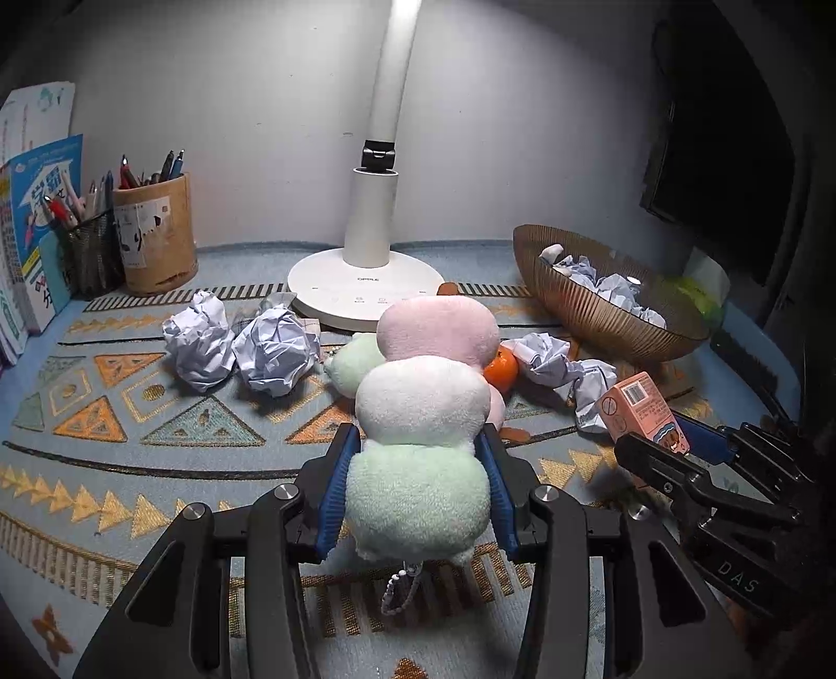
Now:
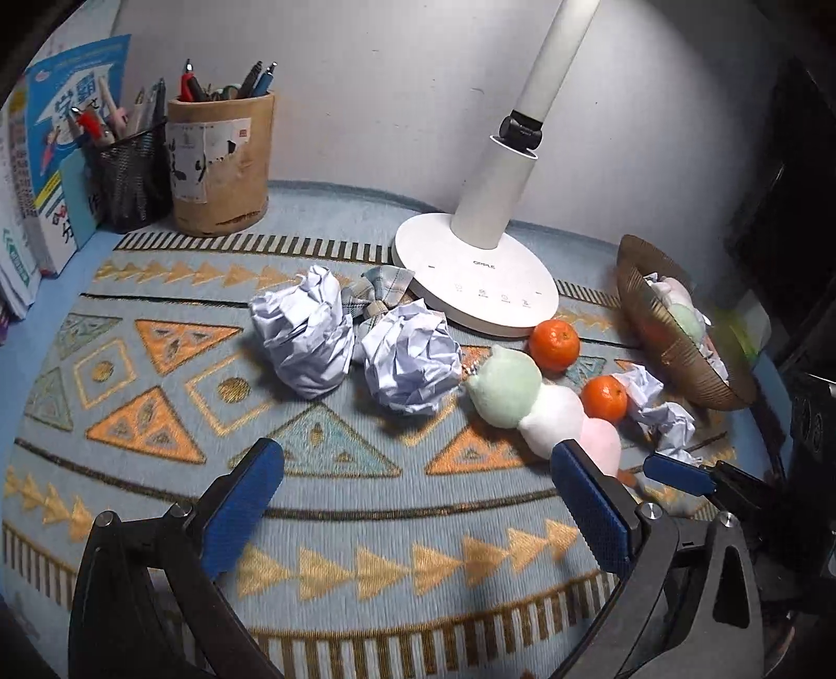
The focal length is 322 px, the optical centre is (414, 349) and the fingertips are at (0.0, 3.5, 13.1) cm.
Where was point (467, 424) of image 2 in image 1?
[332, 403]
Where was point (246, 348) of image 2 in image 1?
[167, 364]
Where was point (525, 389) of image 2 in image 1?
[371, 359]
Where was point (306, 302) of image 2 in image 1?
[191, 314]
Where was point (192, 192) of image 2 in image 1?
[135, 260]
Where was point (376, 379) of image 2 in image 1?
[240, 365]
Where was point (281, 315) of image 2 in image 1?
[176, 327]
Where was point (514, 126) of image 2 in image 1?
[368, 153]
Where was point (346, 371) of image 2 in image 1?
[228, 368]
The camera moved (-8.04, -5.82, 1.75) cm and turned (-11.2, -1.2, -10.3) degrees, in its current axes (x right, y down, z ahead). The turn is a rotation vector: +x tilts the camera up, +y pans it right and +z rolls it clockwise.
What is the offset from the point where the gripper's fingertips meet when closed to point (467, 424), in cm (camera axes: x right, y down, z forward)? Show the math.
Match in image 1: (332, 403)
Lens distortion: small
Corrected for the turn = (332, 403) rotated by (11.2, 1.2, 10.3) degrees = (337, 325)
Parallax in x = 337 - 467 = -130 px
Pixels from centre = 337 - 414 = -77 px
Depth = (focal length * move right - pixels from centre * move ahead) / parallax = (322 * (-8.04) - (-77) * 1.75) / (-130) = (-2588.88 - (-134.75)) / (-130) = -2454.13 / (-130) = 18.9 cm
Right of the camera ~ 3.2 cm
Down from the camera ~ 4.6 cm
Offset = (right, down, depth) - fingertips = (3.2, 4.6, 18.9) - (0.0, 3.5, 13.1) = (3.2, 1.1, 5.8) cm
Would closing now pinch that exact spot? no
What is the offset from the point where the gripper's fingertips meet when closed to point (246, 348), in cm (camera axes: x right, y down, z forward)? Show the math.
Match in image 1: (167, 364)
Lens distortion: too large to triangulate
Estimated depth ~ 17.3 cm
Right of the camera ~ -10.0 cm
Down from the camera ~ -0.1 cm
Offset = (right, down, depth) - fingertips = (-10.0, -0.1, 17.3) - (0.0, 3.5, 13.1) = (-10.0, -3.6, 4.2) cm
Would closing now pinch that exact spot? no
